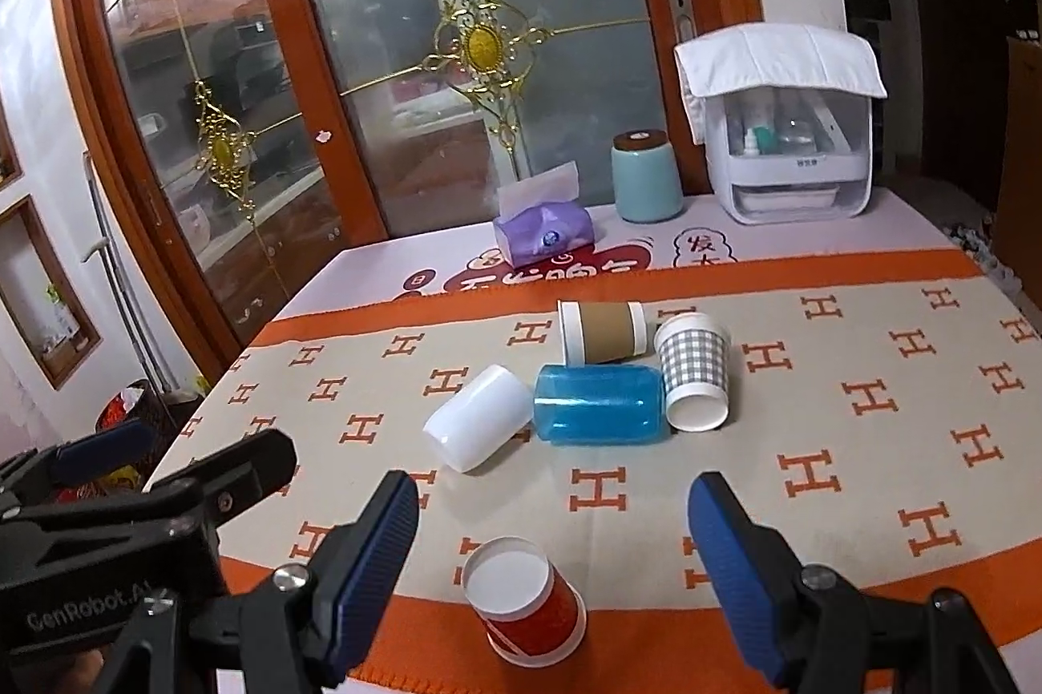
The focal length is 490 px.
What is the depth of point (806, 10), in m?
0.596
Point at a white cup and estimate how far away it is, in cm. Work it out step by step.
Location: (469, 429)
Opposite edges: (438, 454), (522, 382)
Span in pixels = sqrt((522 - 438)**2 + (454 - 382)**2) = 111 px
Real span ~ 9.8 cm
Distance = focal length * real span / span in pixels = 490 * 9.8 / 111 = 43.3 cm
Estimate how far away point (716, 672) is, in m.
0.246
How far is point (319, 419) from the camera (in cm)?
53.4
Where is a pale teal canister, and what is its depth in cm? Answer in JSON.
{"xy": [647, 194], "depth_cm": 73.1}
